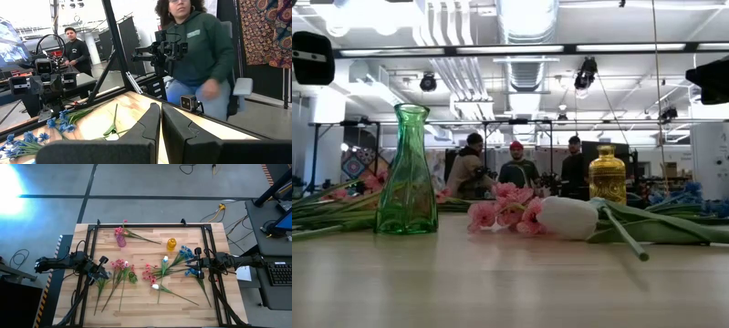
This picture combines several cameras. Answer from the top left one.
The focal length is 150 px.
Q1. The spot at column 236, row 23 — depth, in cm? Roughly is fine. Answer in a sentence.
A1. The range from the camera to the spot at column 236, row 23 is 145 centimetres.

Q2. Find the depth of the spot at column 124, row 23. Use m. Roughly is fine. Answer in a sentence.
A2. From the viewpoint of this photo, the spot at column 124, row 23 is 3.27 metres away.

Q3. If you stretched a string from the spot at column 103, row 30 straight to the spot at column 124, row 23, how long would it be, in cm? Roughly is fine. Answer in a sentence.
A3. The distance from the spot at column 103, row 30 to the spot at column 124, row 23 is 134 centimetres.

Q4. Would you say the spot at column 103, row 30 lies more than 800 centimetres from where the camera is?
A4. No.

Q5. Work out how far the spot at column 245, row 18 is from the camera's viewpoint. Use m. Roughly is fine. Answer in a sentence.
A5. The estimated depth of the spot at column 245, row 18 from the camera is 1.38 metres.

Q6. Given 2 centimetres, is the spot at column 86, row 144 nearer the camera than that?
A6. No.

